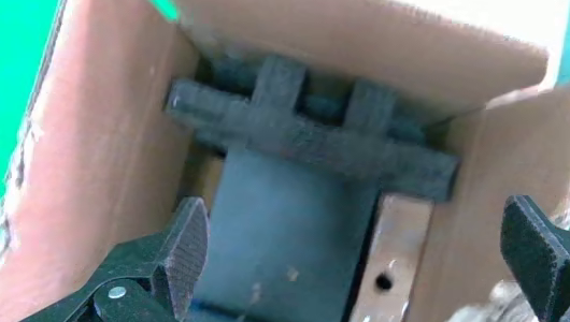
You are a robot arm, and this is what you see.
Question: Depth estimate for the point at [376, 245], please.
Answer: It's about 44 cm away.

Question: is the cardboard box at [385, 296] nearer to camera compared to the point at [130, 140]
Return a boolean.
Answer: false

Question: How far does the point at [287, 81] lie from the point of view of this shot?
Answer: 37 cm.

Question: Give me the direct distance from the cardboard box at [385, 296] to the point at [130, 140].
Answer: I get 27 cm.

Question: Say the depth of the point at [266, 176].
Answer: The depth is 45 cm.

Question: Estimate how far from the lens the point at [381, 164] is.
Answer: 37 cm or so.

